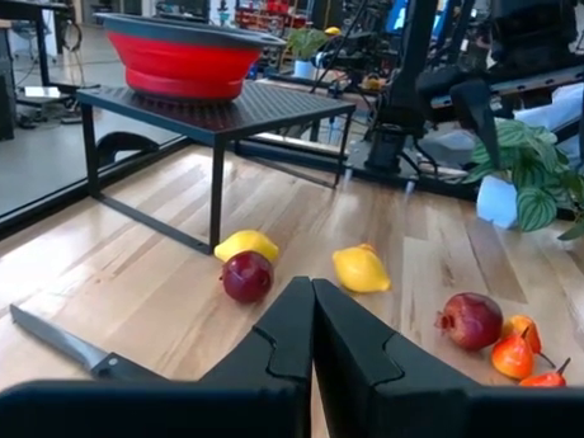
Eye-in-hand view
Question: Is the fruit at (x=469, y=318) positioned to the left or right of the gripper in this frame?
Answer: Right.

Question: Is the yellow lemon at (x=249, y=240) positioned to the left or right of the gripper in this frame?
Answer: Left.

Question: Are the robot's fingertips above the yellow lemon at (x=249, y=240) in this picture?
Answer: No.

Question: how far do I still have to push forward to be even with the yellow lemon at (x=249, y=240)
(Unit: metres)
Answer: Around 0.298 metres forward.

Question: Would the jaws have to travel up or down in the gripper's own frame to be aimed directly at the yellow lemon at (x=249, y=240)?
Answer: It's down.

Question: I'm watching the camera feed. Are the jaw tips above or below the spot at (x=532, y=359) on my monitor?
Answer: In the camera image, the jaw tips are above the spot at (x=532, y=359).

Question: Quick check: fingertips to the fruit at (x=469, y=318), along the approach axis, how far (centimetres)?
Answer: 20.8 centimetres along the approach axis.

